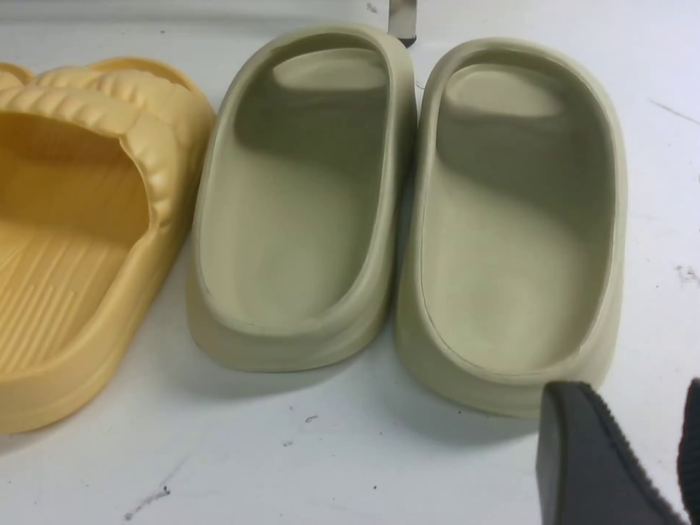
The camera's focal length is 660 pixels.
how far away is the olive-beige foam slides located at [300, 234] from the camera in this shot
(Unit: inches)
Not visible? Then just say "n/a".

12.5 inches.

Roughly how far is the point at [568, 121] from the point at [79, 267] in the actual scene in inches?

9.6 inches.

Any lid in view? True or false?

False.

What's the length of the vector from the point at [273, 306] to the point at [374, 465] in inches?

3.2 inches.

please estimate depth for the pink slides located at [309, 182]
(Unit: inches)
Not visible? Then just say "n/a".

n/a

